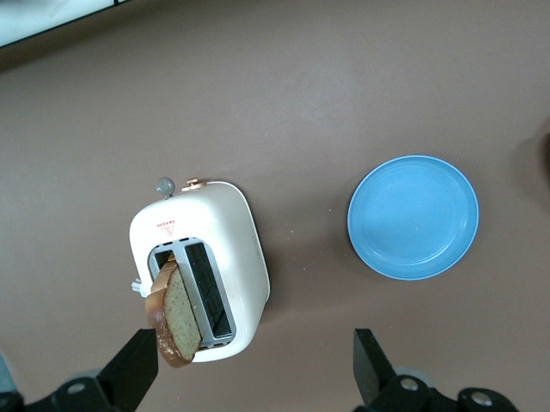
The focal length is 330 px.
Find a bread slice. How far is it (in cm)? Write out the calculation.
Pixel: (170, 315)
Opposite edges: (157, 276), (186, 363)
Apparent size = sqrt((186 - 157)^2 + (363 - 276)^2) = 92 px
Physical size: about 10.5 cm
Distance = focal length * physical size / apparent size = 330 * 10.5 / 92 = 37.7 cm
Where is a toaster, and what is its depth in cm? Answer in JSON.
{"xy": [203, 225], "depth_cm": 40.5}
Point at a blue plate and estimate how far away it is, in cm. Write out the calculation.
Pixel: (413, 214)
Opposite edges: (348, 217), (478, 217)
Apparent size = 478 - 348 = 130 px
Physical size: about 19.9 cm
Distance = focal length * physical size / apparent size = 330 * 19.9 / 130 = 50.5 cm
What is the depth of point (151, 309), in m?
0.355
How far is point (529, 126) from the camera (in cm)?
49.6
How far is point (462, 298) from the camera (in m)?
0.555
